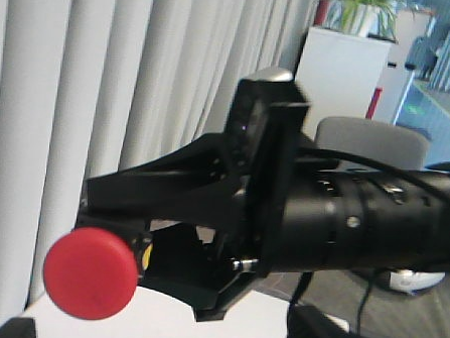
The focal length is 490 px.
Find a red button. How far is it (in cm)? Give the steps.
Location: (89, 266)
Endpoints: (58, 241), (123, 306)
Apparent size = √((123 − 58)² + (306 − 241)²) = 92 px
Actual size ≈ 3.7 cm
Distance from the camera = focal length × actual size ÷ apparent size = 490 × 3.7 ÷ 92 = 19.7 cm
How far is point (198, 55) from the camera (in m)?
1.213
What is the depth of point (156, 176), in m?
0.243
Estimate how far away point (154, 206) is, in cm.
23.2
